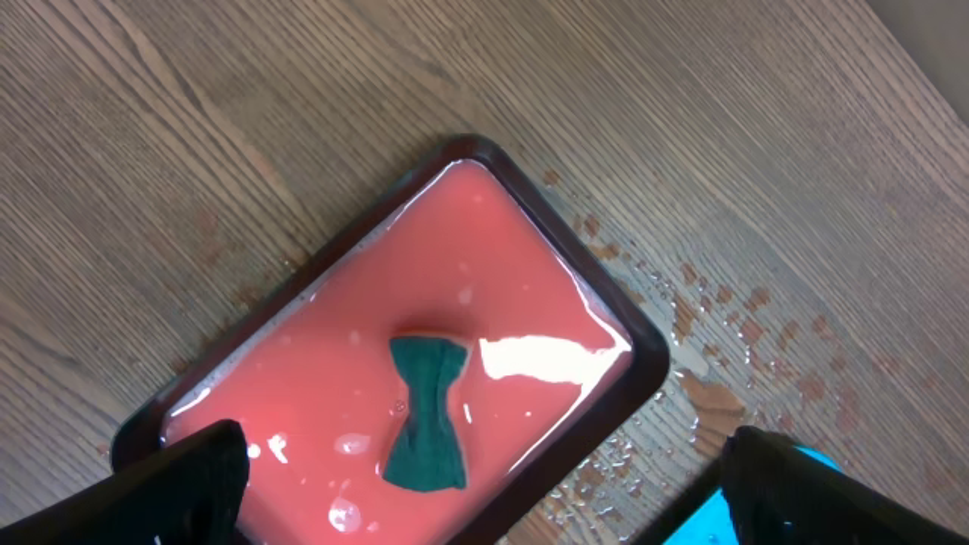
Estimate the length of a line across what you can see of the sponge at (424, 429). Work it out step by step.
True span ≈ 9.0 cm
Endpoints: (424, 491), (426, 336)
Span in pixels = √((426 - 424)² + (491 - 336)²) = 155 px
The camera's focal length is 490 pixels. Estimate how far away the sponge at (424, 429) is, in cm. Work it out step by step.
Depth = focal length × true span / span in pixels = 490 × 9.0 / 155 = 28.5 cm
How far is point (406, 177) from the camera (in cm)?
30.1
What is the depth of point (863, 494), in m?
0.066
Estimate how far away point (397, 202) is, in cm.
29.8
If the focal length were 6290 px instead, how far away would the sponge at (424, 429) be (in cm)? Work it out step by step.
Depth = focal length × true span / span in pixels = 6290 × 9.0 / 155 = 365.2 cm
